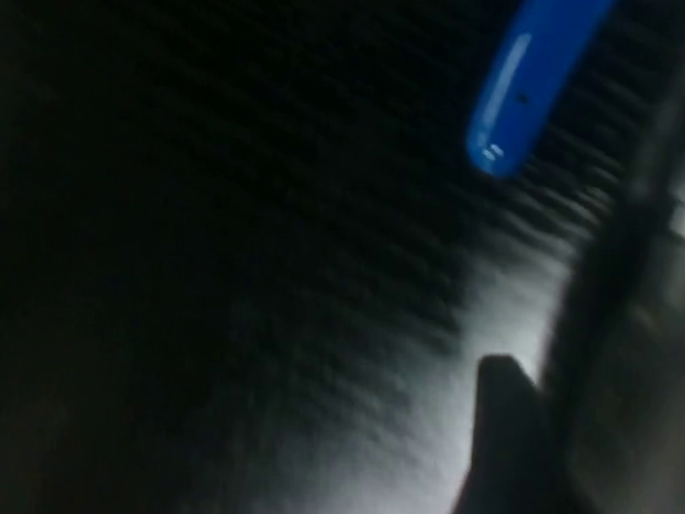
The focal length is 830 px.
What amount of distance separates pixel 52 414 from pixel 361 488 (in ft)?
0.177

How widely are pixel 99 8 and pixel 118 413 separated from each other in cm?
6.5

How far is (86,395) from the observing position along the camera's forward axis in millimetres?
141

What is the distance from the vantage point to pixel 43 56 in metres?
0.126

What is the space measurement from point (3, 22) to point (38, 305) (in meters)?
0.044

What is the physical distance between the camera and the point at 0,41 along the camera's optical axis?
0.125m

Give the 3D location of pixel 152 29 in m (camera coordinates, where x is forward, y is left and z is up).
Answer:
(0.123, 0.028, 0.033)

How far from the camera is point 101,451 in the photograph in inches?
5.66

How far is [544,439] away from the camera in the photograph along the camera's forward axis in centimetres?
9.1

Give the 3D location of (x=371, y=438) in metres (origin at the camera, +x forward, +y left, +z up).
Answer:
(0.139, -0.005, -0.030)

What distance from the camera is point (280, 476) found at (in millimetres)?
142

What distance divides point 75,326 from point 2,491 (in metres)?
0.035

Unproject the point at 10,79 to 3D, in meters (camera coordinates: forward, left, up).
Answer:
(0.127, 0.050, 0.027)

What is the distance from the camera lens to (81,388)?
141 mm

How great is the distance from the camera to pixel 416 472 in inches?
5.51

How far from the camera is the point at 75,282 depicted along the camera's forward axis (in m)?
0.135

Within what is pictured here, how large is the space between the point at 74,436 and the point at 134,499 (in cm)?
1.5
